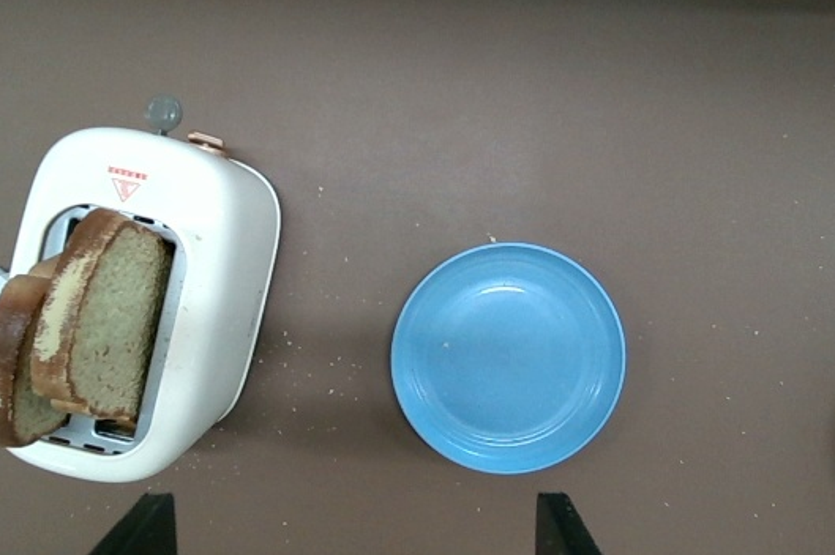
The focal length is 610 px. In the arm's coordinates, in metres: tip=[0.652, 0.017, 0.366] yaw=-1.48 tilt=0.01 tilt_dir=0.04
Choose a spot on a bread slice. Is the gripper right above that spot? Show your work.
Bread slice: pixel (98, 319)
Going straight down, the gripper lands at: (385, 310)
Error right in the image ≈ -0.141 m
Error up in the image ≈ 0.030 m
Image right, in the arm's axes = (cos(yaw), sin(yaw)) = (cos(-1.48), sin(-1.48)) = (0.091, -0.996)
Image up, in the arm's axes = (-sin(yaw), cos(yaw)) = (0.996, 0.091)
Move = error right × image right + error up × image up = -0.141 × (0.091, -0.996) + 0.030 × (0.996, 0.091) = (0.017, 0.143) m
Goal = tip + move = (0.652, 0.017) + (0.017, 0.143) = (0.669, 0.160) m
Distance to move = √(0.017² + 0.143²) = 0.144 m
Lined up (within 0.02 m)? 0.144 ≥ 0.02, so no
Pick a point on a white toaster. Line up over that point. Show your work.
White toaster: pixel (213, 208)
Going straight down, the gripper lands at: (385, 310)
Error right in the image ≈ -0.100 m
Error up in the image ≈ 0.086 m
Image right, in the arm's axes = (cos(yaw), sin(yaw)) = (cos(-1.48), sin(-1.48)) = (0.091, -0.996)
Image up, in the arm's axes = (-sin(yaw), cos(yaw)) = (0.996, 0.091)
Move = error right × image right + error up × image up = -0.100 × (0.091, -0.996) + 0.086 × (0.996, 0.091) = (0.077, 0.107) m
Goal = tip + move = (0.652, 0.017) + (0.077, 0.107) = (0.729, 0.124) m
Distance to move = √(0.077² + 0.107²) = 0.132 m
Lined up to begin with (within 0.02 m)? 0.132 ≥ 0.02, so no
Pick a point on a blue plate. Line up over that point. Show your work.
Blue plate: pixel (509, 347)
Going straight down, the gripper lands at: (385, 310)
Error right in the image ≈ 0.107 m
Error up in the image ≈ -0.034 m
Image right, in the arm's axes = (cos(yaw), sin(yaw)) = (cos(-1.48), sin(-1.48)) = (0.091, -0.996)
Image up, in the arm's axes = (-sin(yaw), cos(yaw)) = (0.996, 0.091)
Move = error right × image right + error up × image up = 0.107 × (0.091, -0.996) + (-0.034) × (0.996, 0.091) = (-0.024, -0.110) m
Goal = tip + move = (0.652, 0.017) + (-0.024, -0.110) = (0.628, -0.093) m
Distance to move = √((-0.024)² + (-0.110)²) = 0.113 m
Lined up to begin with (within 0.02 m)? 0.113 ≥ 0.02, so no
